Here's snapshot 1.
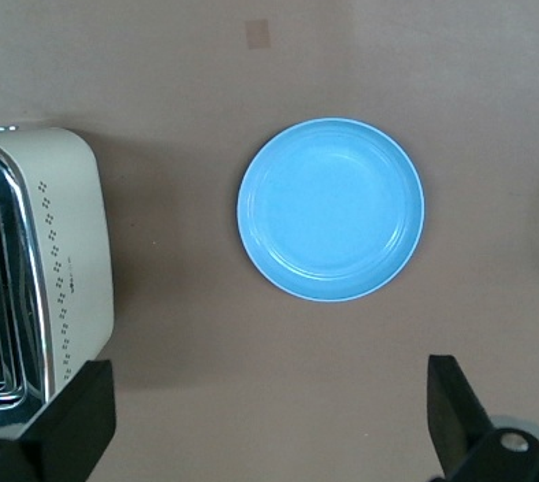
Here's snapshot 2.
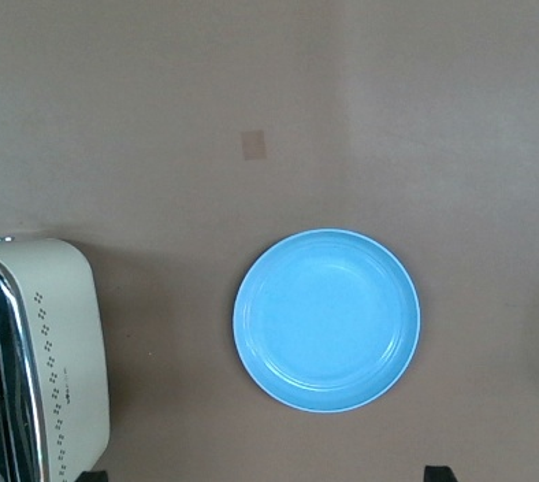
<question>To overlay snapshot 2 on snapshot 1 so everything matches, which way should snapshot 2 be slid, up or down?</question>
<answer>up</answer>
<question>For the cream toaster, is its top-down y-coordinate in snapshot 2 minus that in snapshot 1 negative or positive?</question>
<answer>positive</answer>
